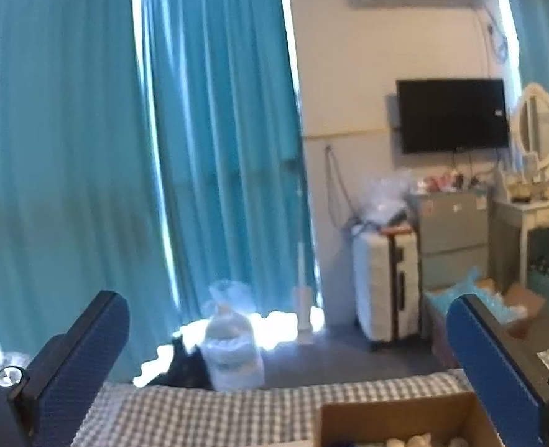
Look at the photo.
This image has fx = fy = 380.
From the lens, point 96,180 is about 1.55 meters away.
The distance between the lens and point 232,317 is 1.67 meters.
Between point 373,43 and point 232,317, the distance is 1.66 meters.
The z-distance from the camera to point 181,103 is 2.15 meters.
Between point 241,95 and point 181,103, the distance is 0.37 meters.
The depth at point 373,43 is 1.98 meters.
Straight-line distance, point 166,369 to point 486,30: 2.70 meters.
